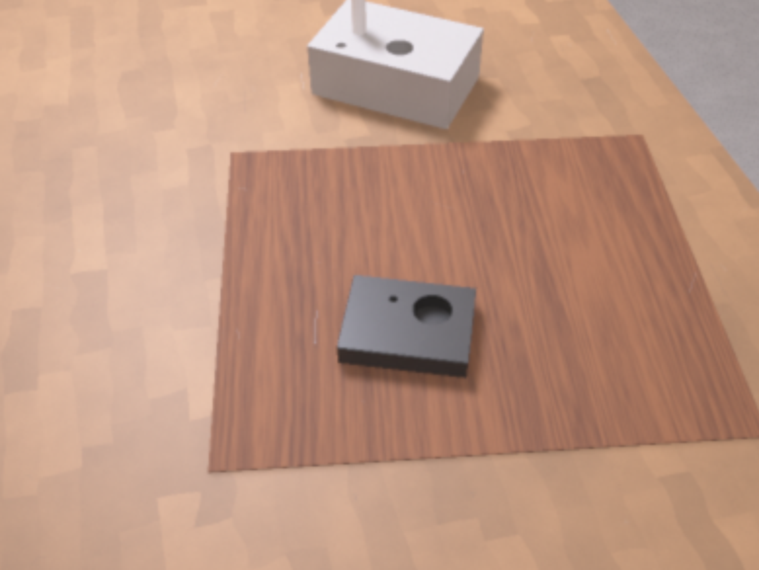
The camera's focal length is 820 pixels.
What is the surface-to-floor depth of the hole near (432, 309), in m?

0.01 meters

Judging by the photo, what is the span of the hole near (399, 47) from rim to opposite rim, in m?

0.02 meters

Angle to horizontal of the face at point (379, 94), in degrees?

90 deg

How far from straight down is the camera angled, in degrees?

42 deg

